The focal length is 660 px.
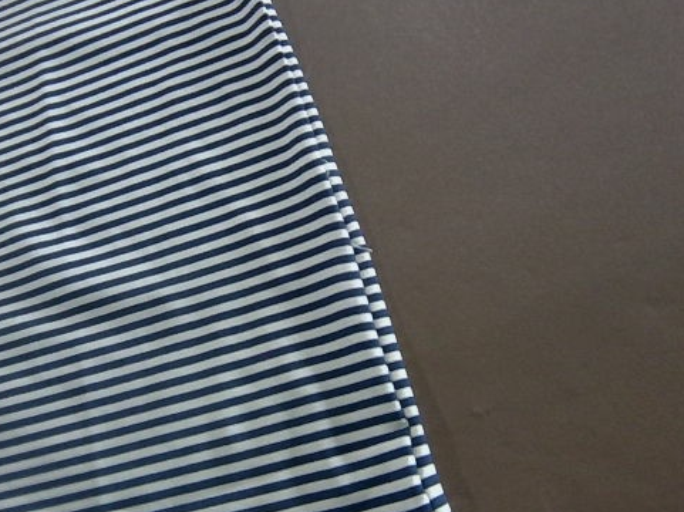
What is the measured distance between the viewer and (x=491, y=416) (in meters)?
0.219

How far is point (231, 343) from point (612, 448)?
0.133 m

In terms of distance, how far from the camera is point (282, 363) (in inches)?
9.28

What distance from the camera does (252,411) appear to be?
9.24 inches

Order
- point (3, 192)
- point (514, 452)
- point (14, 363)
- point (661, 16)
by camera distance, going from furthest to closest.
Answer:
point (3, 192), point (14, 363), point (661, 16), point (514, 452)

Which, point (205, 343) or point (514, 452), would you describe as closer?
point (514, 452)

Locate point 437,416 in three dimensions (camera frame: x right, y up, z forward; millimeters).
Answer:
(32, -54, 223)

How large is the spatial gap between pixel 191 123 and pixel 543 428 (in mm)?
178

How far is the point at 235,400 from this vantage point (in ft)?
0.779

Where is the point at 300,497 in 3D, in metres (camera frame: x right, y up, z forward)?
(-0.014, -0.082, 0.225)

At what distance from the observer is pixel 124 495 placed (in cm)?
23.8

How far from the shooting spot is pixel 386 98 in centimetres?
25.4

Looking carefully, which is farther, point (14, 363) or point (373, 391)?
point (14, 363)

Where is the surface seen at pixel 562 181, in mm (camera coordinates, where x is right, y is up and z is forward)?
(77, 26, 232)

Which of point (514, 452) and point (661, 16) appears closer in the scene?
point (514, 452)

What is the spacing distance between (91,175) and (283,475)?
0.146m

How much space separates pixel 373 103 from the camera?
255 millimetres

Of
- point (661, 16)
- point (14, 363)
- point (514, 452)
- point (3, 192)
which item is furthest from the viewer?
point (3, 192)

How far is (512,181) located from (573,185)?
0.021 m

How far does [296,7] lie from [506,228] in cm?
12.9

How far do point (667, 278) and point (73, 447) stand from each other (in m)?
0.219

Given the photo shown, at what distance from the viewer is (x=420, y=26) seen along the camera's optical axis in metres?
0.258

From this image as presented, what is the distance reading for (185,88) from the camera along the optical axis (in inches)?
10.80
